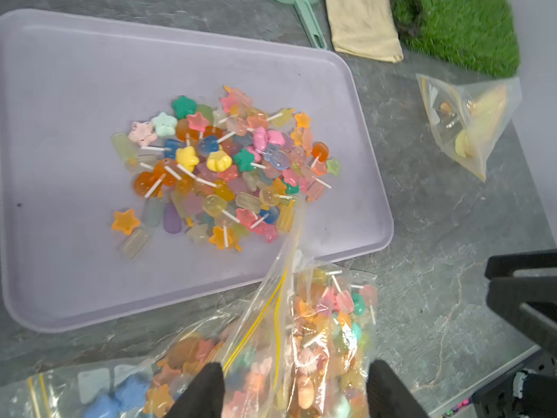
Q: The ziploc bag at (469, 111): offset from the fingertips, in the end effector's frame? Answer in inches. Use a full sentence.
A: The TCP reaches the ziploc bag at (469, 111) after a tool-frame translation of 10.0 inches right, 2.2 inches up and 13.4 inches forward.
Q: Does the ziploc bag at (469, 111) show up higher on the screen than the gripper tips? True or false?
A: True.
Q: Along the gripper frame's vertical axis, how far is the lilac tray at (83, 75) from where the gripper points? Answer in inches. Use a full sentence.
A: The TCP, moving up or down in the gripper frame to center on the lilac tray at (83, 75), needs to go 3.7 inches up.
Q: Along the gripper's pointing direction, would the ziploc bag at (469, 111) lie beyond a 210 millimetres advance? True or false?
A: True
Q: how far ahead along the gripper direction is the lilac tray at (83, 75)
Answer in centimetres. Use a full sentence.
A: Along the tool axis, the lilac tray at (83, 75) sits beyond the tool tip by 22.2 centimetres.
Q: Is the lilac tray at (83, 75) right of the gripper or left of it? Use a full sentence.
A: The lateral correction needed for the lilac tray at (83, 75) is to the left.
